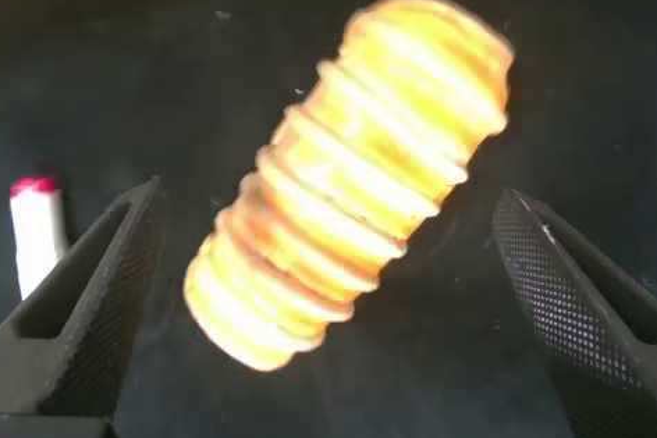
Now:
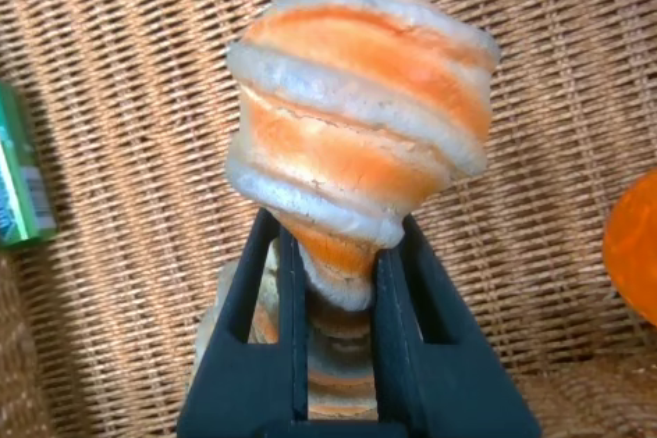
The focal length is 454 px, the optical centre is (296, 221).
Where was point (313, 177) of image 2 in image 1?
moved
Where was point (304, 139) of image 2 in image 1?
moved
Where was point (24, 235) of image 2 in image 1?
out of view
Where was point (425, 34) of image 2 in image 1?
moved
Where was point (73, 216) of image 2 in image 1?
out of view
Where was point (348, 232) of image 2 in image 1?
moved
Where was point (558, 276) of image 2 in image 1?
out of view
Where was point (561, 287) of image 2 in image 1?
out of view
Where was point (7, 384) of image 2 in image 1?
out of view
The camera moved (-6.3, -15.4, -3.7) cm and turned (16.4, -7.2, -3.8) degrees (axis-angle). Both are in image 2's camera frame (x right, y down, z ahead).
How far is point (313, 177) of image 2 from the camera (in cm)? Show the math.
Match in image 1: it moved, so can't triangulate
Estimated depth ~ 8.5 cm
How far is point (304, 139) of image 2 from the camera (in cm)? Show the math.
Match in image 1: it moved, so can't triangulate
Estimated depth ~ 8.4 cm
